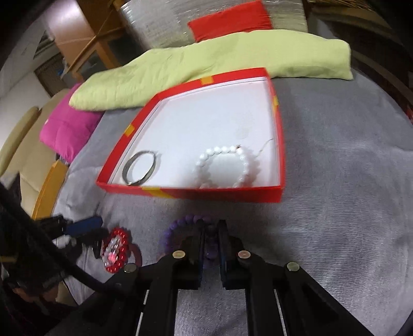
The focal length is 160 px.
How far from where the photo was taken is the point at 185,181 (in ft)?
0.598

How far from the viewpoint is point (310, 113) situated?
185 mm

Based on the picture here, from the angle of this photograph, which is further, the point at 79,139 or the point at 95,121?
the point at 95,121

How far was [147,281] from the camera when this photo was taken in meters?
0.061

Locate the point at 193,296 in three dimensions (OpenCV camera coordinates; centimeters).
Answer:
(-1.4, 10.2, 11.4)

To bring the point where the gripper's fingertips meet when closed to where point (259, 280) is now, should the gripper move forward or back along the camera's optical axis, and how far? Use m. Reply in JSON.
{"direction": "back", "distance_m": 0.073}

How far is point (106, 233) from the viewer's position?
15.8 cm

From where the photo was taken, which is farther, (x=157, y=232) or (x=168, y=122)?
(x=168, y=122)

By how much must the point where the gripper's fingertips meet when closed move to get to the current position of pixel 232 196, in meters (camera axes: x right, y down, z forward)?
(0.020, -0.023, 0.011)

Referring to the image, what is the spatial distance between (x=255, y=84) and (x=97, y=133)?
51.0 centimetres

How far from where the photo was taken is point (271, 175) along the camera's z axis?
0.151 m

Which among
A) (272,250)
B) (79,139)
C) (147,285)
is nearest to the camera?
(147,285)

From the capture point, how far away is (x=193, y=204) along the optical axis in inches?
6.51

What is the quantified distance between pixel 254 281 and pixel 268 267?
13 mm

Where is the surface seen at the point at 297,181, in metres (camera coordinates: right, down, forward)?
(0.088, -0.001, 0.141)

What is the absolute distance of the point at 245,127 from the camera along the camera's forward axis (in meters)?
0.198

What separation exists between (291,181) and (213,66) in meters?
0.313

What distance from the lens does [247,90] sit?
0.823 feet

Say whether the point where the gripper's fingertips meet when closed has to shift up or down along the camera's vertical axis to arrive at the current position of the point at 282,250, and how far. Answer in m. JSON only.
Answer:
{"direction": "down", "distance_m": 0.021}

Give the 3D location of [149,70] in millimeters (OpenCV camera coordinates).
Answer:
(-167, -316, 343)

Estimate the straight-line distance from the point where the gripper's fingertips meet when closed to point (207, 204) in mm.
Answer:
34

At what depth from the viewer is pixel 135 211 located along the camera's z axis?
18.9 centimetres

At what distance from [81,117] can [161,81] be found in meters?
0.381

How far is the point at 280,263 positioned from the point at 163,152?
205 mm

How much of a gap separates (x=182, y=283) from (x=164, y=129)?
9.95 inches

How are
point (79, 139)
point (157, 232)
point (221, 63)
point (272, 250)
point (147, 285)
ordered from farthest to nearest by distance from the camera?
point (79, 139) → point (221, 63) → point (157, 232) → point (272, 250) → point (147, 285)

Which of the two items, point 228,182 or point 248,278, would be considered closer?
point 248,278
